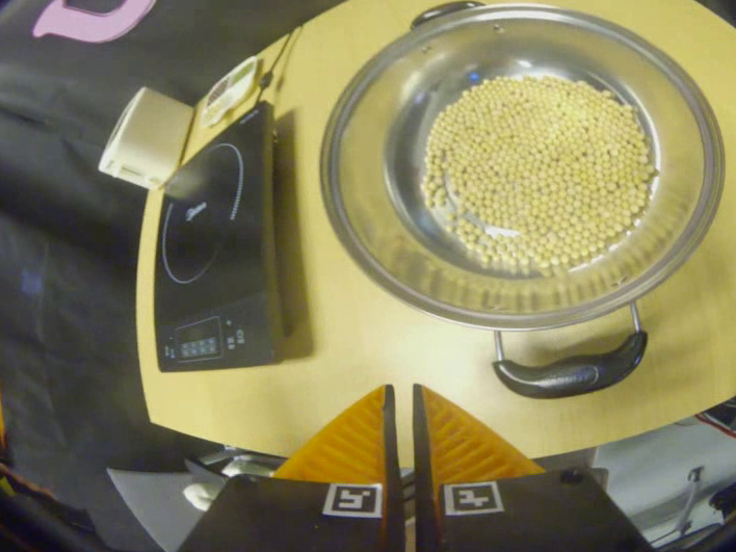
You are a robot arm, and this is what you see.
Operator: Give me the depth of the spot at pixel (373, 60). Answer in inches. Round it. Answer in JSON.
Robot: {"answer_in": 9}
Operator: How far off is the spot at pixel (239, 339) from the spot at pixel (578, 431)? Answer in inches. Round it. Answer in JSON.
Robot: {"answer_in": 13}
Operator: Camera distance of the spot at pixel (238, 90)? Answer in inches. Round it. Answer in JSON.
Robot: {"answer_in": 20}
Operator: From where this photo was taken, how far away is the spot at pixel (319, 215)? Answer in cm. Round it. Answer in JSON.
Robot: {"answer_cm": 35}
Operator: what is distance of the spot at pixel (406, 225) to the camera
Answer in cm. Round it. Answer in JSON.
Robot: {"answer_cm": 26}
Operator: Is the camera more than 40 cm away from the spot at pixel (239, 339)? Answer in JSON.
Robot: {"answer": false}
